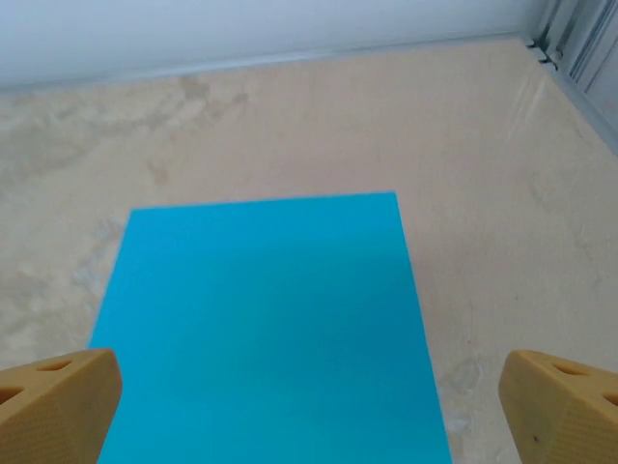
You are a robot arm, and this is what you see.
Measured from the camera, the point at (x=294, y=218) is 26.5 centimetres away.
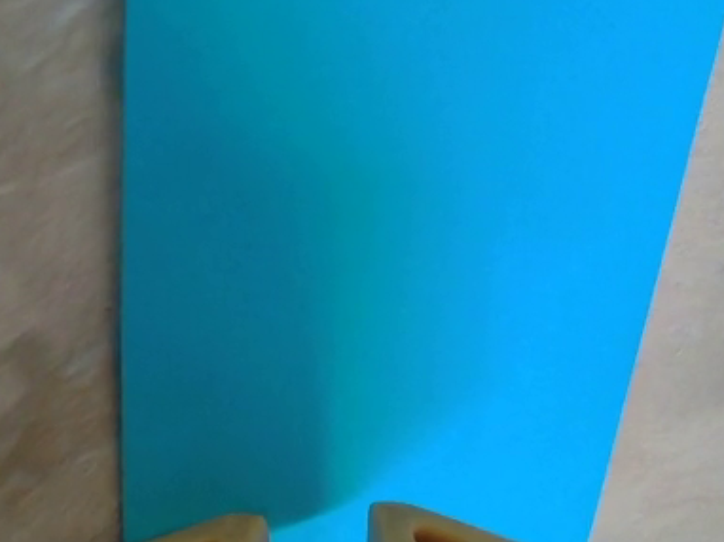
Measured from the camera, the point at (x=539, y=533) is 13.9 centimetres away.
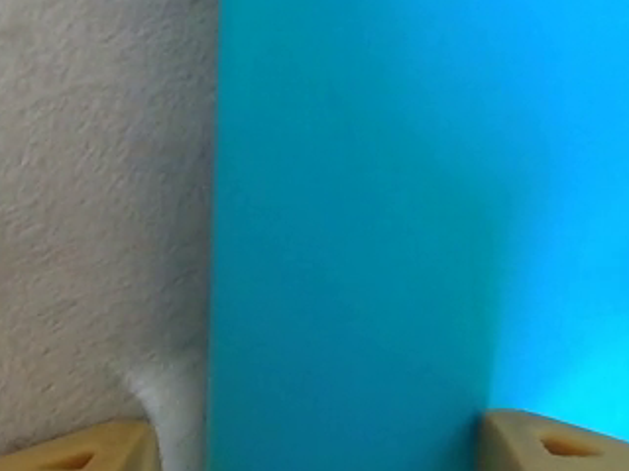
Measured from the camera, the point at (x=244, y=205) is 7.3 centimetres away.
